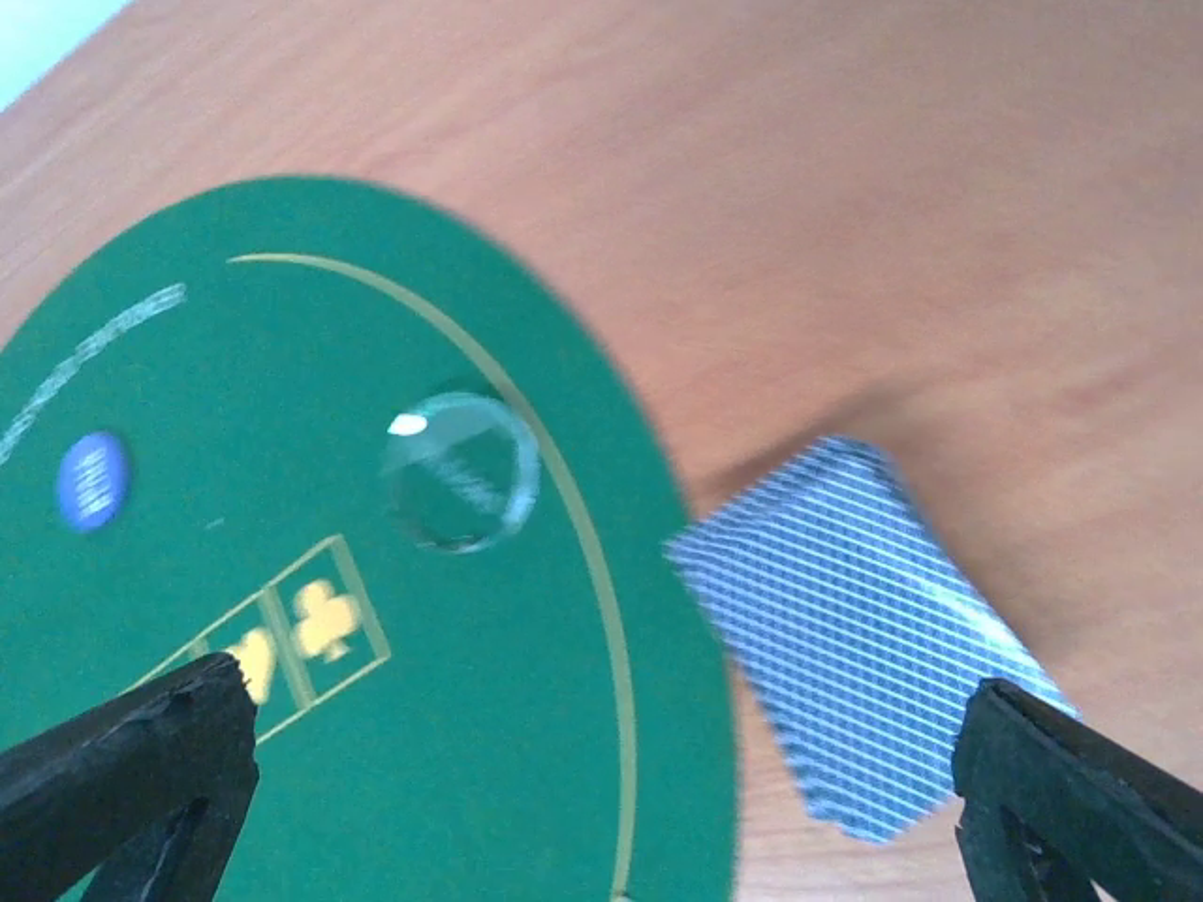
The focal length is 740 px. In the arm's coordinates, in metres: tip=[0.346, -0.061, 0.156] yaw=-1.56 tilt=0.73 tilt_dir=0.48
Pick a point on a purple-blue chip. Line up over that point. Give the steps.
Purple-blue chip: at (94, 470)
Where the gripper would land: (773, 624)
Offset right in the image ~ -0.329 m
Offset up in the image ~ 0.062 m
Image right, in the arm's axes = (cos(yaw), sin(yaw)) = (cos(-1.56), sin(-1.56)) = (0.011, -1.000)
Image up, in the arm's axes = (-sin(yaw), cos(yaw)) = (1.000, 0.011)
Move = offset right * image right + offset up * image up = -0.329 * (0.011, -1.000) + 0.062 * (1.000, 0.011) = (0.058, 0.330) m
Goal = tip + move = (0.346, -0.061) + (0.058, 0.330) = (0.404, 0.269) m
Length of the move = sqrt(0.058**2 + 0.330**2) = 0.335 m
Lined up to begin with (within 0.02 m)? 0.335 >= 0.02, so no
